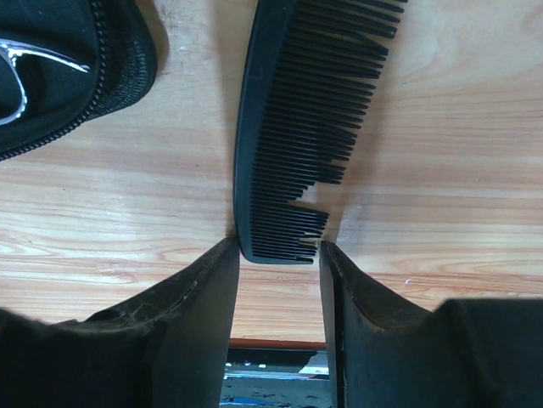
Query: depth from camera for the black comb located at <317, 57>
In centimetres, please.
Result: 9.5 centimeters.
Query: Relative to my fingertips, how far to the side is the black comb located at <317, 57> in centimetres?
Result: Right 1.2 centimeters.
